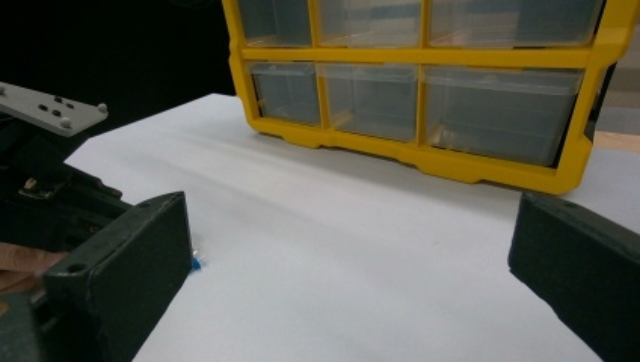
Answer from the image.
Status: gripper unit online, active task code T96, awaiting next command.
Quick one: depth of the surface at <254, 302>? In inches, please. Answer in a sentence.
I'd estimate 8.7 inches.
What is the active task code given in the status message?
T96
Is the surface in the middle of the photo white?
Yes, it is white.
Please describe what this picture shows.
The picture shows a yellow-framed organizer with clear drawers standing on a white surface, viewed between two dark gripper jaws.
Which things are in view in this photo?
In view are a storage unit with transparent compartments, a pale tabletop, two dark gripper jaws, a small blue item, and part of a hand beside a dark device.
